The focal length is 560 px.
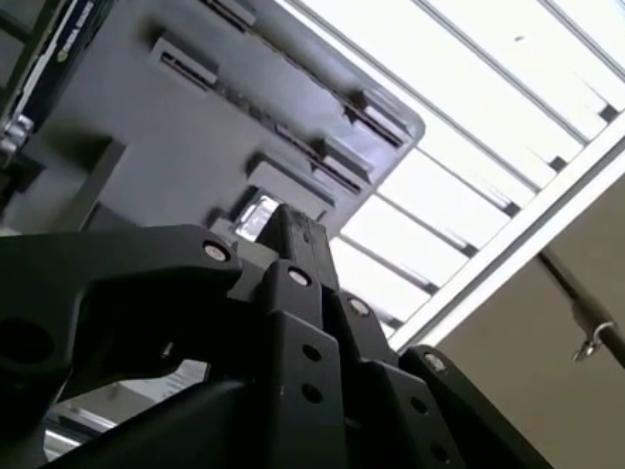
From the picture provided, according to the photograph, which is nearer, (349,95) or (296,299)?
(296,299)

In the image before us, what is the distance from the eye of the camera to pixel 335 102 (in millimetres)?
331

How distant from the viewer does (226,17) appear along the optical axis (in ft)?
0.931

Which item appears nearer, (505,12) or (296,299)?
(296,299)

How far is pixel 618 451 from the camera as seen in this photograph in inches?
65.64

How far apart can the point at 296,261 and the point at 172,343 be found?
3.4 centimetres

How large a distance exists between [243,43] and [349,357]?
0.246 meters

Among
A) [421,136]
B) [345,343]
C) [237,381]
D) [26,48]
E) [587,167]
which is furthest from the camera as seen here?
[587,167]

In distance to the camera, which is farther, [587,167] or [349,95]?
[587,167]

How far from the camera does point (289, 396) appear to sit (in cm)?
7.8

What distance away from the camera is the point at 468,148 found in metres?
0.362

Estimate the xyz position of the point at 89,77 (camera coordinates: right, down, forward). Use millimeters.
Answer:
(-125, -89, 310)

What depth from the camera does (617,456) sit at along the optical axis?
1684 millimetres

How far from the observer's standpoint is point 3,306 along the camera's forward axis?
70 millimetres

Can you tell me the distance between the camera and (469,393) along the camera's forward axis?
0.109 metres

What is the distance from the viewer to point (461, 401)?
0.105 m

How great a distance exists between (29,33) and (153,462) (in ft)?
1.015

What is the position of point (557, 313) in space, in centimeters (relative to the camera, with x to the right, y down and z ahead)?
(54.8, 17.9, 128.8)

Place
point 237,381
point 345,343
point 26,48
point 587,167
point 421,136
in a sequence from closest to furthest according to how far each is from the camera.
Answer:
point 237,381, point 345,343, point 26,48, point 421,136, point 587,167

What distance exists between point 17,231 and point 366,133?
23.5cm

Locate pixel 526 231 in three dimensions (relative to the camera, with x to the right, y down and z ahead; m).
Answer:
(0.147, -0.002, 0.398)

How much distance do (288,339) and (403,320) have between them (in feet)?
1.143
